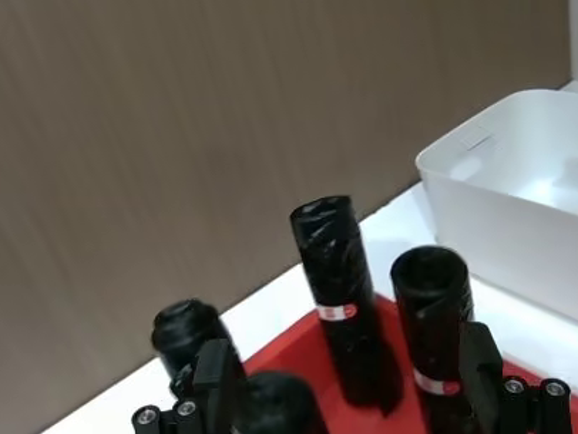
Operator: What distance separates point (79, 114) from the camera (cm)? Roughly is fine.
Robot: 46 cm
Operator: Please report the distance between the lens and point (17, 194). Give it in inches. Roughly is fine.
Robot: 18 in
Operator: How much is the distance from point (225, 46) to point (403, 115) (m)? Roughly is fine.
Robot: 0.25 m
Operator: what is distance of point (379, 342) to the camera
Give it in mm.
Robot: 428 mm
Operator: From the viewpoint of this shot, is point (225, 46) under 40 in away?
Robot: Yep
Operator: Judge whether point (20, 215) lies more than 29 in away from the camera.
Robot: Nope
